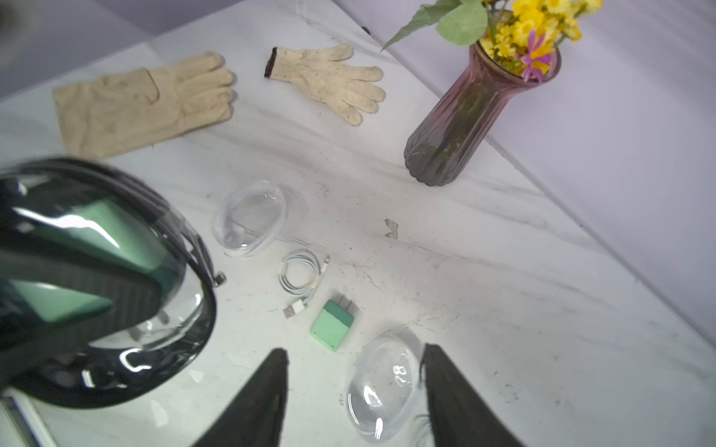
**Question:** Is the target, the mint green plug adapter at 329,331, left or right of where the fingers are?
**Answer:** left

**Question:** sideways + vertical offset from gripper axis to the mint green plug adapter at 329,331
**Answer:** 31 mm left, 167 mm down

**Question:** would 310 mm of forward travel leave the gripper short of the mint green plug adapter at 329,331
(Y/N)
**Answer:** N

